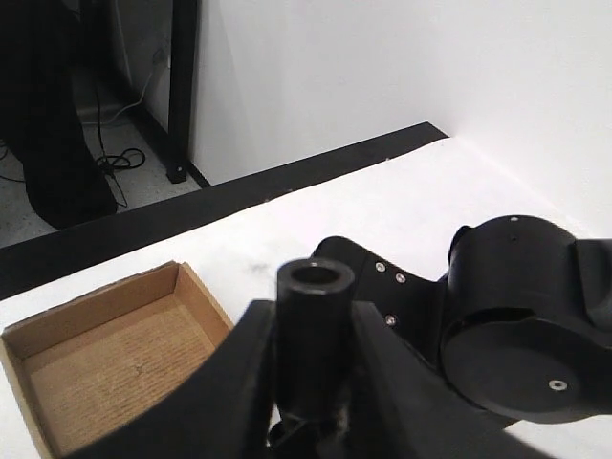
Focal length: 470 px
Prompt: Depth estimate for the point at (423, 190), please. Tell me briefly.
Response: Close to 67.3 cm.

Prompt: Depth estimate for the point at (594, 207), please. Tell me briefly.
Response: Close to 65.9 cm.

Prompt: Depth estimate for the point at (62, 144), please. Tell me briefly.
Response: Close to 114.0 cm.

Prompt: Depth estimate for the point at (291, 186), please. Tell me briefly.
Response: Close to 62.2 cm.

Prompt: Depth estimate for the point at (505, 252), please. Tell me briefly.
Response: Close to 19.6 cm.

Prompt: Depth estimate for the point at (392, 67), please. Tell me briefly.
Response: Close to 86.8 cm.

